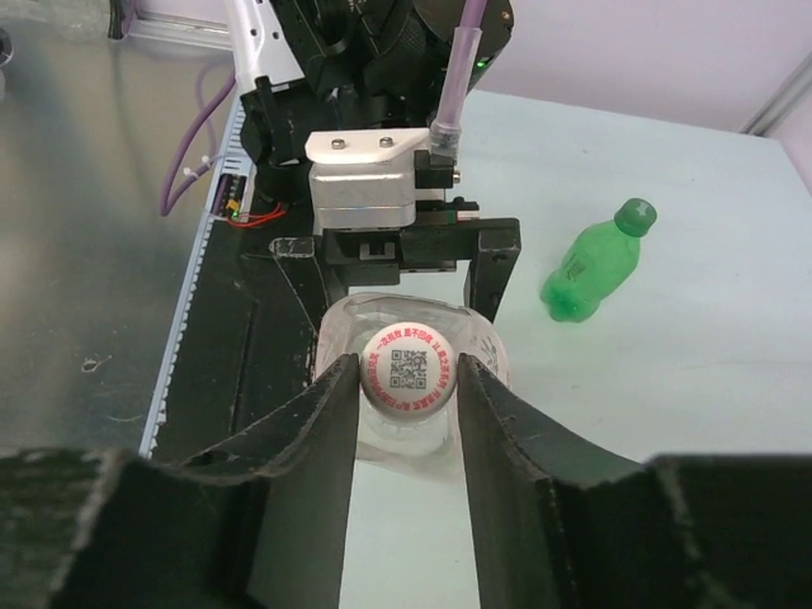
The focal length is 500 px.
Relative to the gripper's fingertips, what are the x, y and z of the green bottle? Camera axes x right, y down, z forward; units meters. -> (0.178, -0.065, 0.304)
